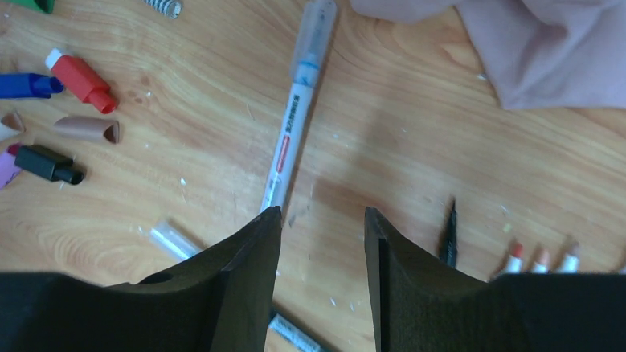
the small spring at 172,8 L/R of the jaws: left
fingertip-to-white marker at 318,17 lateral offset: left by 0.3cm
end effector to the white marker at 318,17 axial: 8.8cm
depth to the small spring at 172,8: 17.9cm
